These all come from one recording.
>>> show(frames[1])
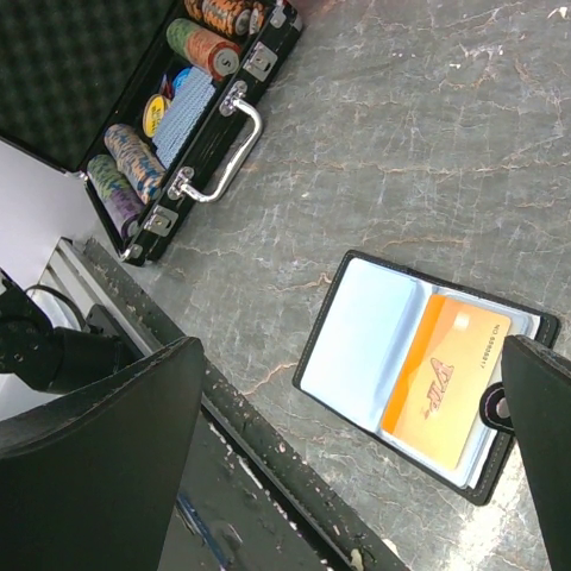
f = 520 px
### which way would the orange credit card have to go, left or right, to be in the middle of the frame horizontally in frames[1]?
left

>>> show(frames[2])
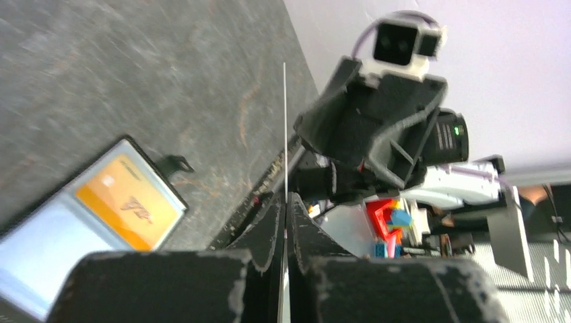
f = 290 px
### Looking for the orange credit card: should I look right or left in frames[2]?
left

